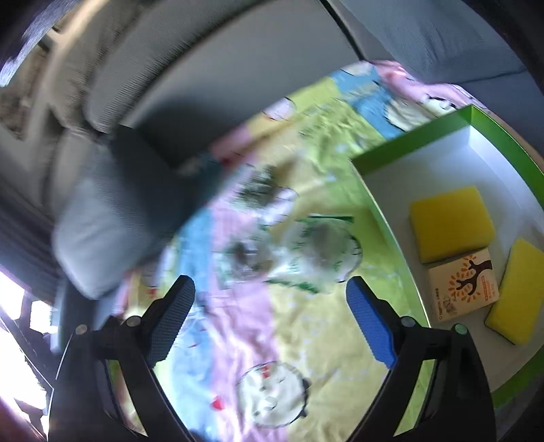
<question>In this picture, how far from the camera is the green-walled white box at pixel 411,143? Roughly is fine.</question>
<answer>0.18 m</answer>
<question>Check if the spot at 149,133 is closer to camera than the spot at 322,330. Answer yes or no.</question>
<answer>no</answer>
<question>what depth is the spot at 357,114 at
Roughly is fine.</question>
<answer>0.33 m</answer>
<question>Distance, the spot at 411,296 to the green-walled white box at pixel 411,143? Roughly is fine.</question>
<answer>0.16 m</answer>
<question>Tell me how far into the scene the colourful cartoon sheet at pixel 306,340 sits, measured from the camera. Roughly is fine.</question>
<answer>0.20 m</answer>
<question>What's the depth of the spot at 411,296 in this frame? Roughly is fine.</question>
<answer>0.14 m</answer>
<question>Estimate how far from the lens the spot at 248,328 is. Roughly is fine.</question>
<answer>0.25 m</answer>
